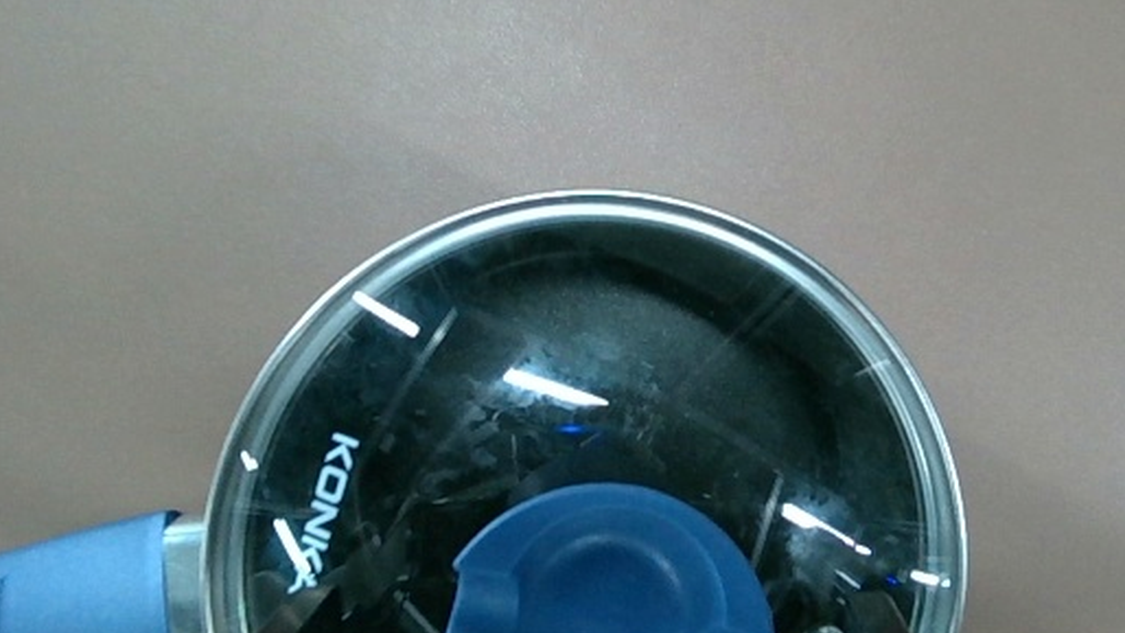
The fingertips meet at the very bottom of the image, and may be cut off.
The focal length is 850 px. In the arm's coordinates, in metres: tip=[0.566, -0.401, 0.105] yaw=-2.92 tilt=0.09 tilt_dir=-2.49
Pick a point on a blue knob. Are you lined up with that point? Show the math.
Blue knob: pixel (611, 616)
Going straight down, the gripper lands at: (597, 606)
Offset right in the picture ~ 0.003 m
Offset up in the picture ~ 0.003 m
Picture right, in the arm's axes = (cos(yaw), sin(yaw)) = (cos(-2.92), sin(-2.92)) = (-0.976, -0.220)
Picture up, in the arm's axes = (-sin(yaw), cos(yaw)) = (0.220, -0.976)
Move = offset right * picture right + offset up * picture up = 0.003 * (-0.976, -0.220) + 0.003 * (0.220, -0.976) = (-0.002, -0.004) m
New position = tip + move = (0.566, -0.401) + (-0.002, -0.004) = (0.564, -0.405) m
Length of the move = sqrt((-0.002)**2 + (-0.004)**2) = 0.004 m
Lined up (within 0.02 m)? 0.004 < 0.02, so yes
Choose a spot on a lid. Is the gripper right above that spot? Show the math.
Lid: pixel (543, 342)
Going straight down, the gripper lands at: (597, 606)
Offset right in the picture ~ -0.011 m
Offset up in the picture ~ 0.048 m
Picture right, in the arm's axes = (cos(yaw), sin(yaw)) = (cos(-2.92), sin(-2.92)) = (-0.976, -0.220)
Picture up, in the arm's axes = (-sin(yaw), cos(yaw)) = (0.220, -0.976)
Move = offset right * picture right + offset up * picture up = -0.011 * (-0.976, -0.220) + 0.048 * (0.220, -0.976) = (0.021, -0.044) m
New position = tip + move = (0.566, -0.401) + (0.021, -0.044) = (0.587, -0.445) m
Length of the move = sqrt(0.021**2 + (-0.044)**2) = 0.049 m
Lined up (within 0.02 m)? 0.049 >= 0.02, so no
